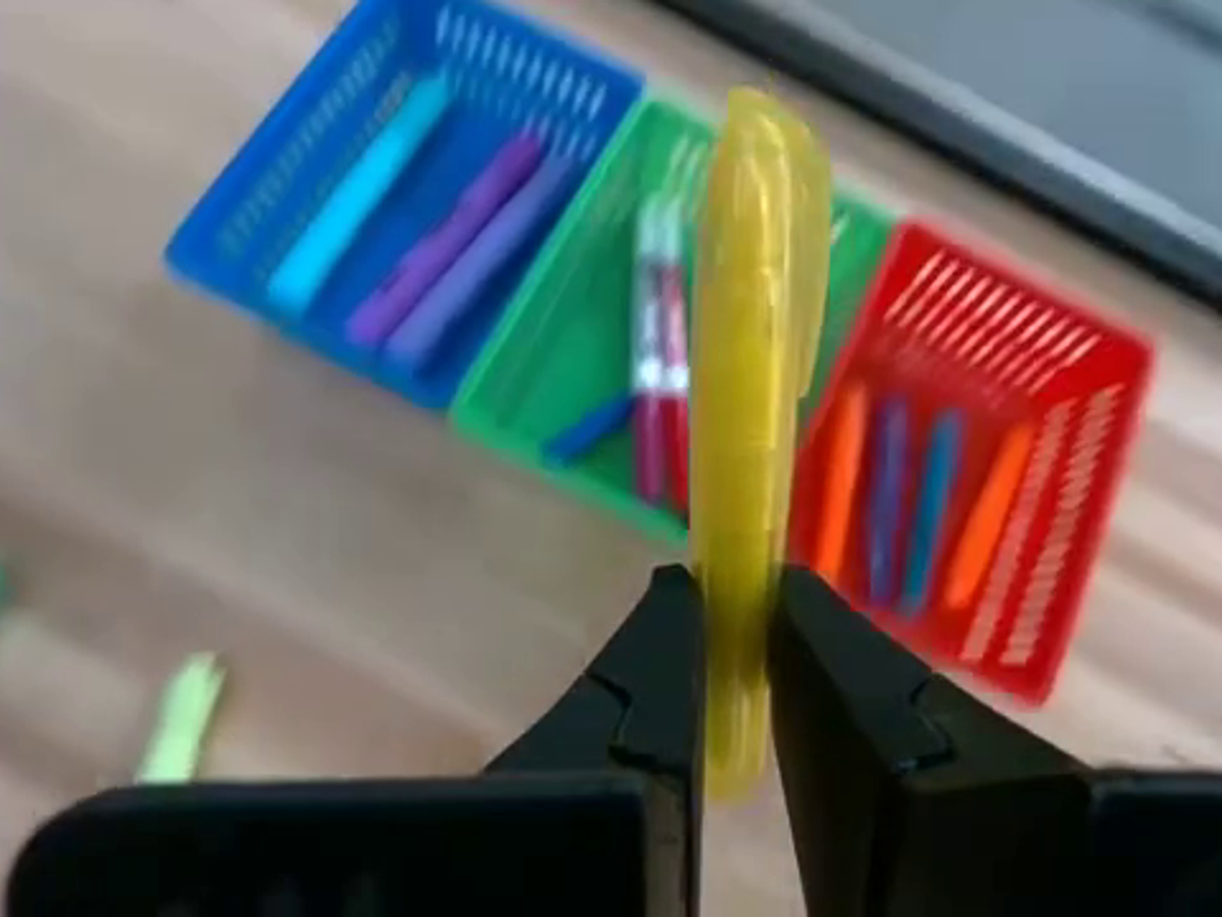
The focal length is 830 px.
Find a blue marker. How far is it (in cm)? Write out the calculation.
Position in the image: (948, 424)
Endpoints: (909, 617), (952, 410)
Size in the image = √((952 − 909)² + (617 − 410)²) = 211 px
Physical size ≈ 9.2 cm
Depth = focal length × physical size ÷ size in the image = 830 × 9.2 ÷ 211 = 36.2 cm
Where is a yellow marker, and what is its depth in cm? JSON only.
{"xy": [762, 258], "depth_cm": 9.0}
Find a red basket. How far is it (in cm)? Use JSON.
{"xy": [971, 342], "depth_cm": 35.4}
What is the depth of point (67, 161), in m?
0.342
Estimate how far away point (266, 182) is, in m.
0.304
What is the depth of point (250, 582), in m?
0.310
